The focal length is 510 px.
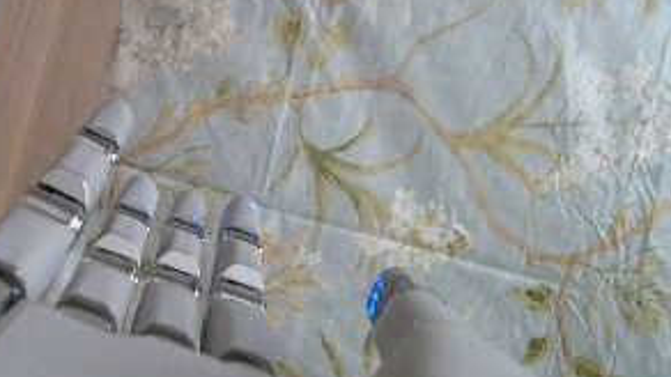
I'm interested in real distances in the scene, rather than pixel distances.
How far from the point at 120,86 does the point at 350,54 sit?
217mm

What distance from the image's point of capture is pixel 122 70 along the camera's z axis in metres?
0.456

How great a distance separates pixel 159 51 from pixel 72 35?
0.445ft

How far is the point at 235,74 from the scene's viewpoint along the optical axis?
47.6 centimetres

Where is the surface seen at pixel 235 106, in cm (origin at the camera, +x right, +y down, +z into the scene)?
(-9.6, -7.1, 47.4)

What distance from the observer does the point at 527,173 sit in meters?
0.536

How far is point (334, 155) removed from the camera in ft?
1.622

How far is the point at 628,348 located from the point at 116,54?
556mm

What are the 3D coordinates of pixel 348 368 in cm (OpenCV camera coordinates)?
(0.7, 16.1, 50.3)

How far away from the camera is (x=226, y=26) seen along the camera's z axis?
0.477 meters

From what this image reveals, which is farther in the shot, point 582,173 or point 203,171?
point 582,173

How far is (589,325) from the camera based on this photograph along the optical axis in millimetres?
562

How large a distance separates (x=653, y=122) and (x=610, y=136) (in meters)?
0.043

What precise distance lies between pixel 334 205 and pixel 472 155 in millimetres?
133

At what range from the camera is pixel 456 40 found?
20.34 inches

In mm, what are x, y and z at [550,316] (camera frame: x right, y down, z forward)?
(193, 114, 552)

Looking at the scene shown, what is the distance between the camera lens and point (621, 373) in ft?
1.881

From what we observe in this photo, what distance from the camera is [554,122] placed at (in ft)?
1.770

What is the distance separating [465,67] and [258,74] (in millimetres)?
188

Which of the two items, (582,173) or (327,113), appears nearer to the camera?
(327,113)
